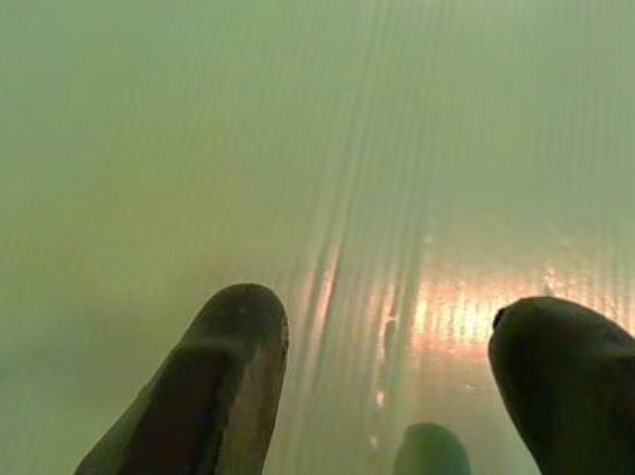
In this image, the depth of point column 272, row 113 is roughly 16.9cm.
Of point column 452, row 460 and point column 254, row 341, the one with the larger depth is point column 452, row 460.
Measured from the camera, the farther of point column 446, row 163 and point column 213, row 338 is point column 446, row 163.
The depth of point column 296, row 407 is 13.2cm.
The image puts point column 185, row 467 at a depth of 6.1cm.
Straight-line distance, point column 296, row 407 to point column 213, row 338: 5.5cm.
